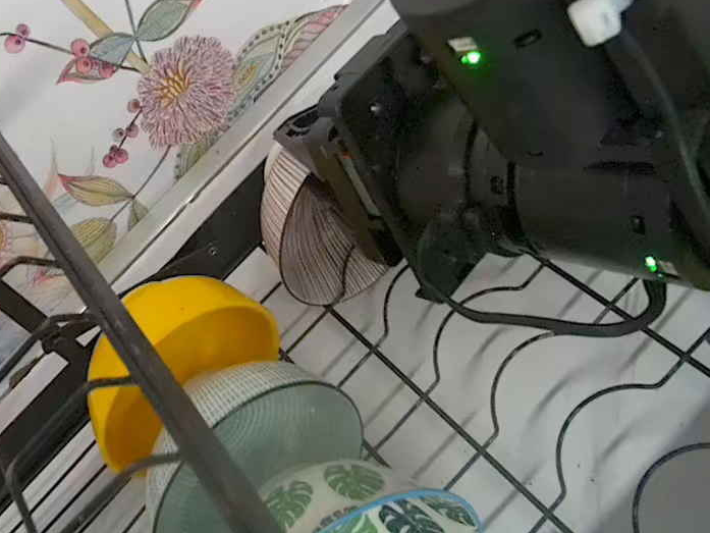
The spot at (377, 414) closer than 0.6 metres to the lens? (yes/no)
=> Yes.
Could you check which is nearer to the camera, the spot at (532, 130) or the spot at (289, 180)?
=> The spot at (532, 130) is nearer the lens.
Give me the depth of the spot at (192, 361).
=> Roughly 0.336 metres from the viewpoint.
quick q: the spot at (257, 243) under 0.34 metres from the cam? (yes/no)
=> No.
When you look at this picture and think about how far things are from the camera, which would you say is nearer, the spot at (709, 7) or the spot at (670, 433)?
=> The spot at (709, 7) is the nearer one.
